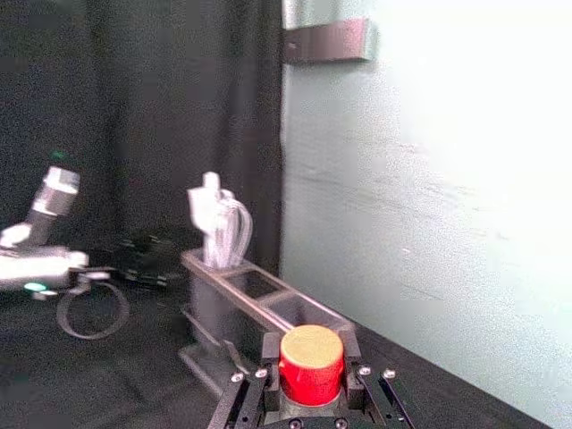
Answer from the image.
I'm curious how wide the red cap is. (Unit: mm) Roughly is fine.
~24 millimetres
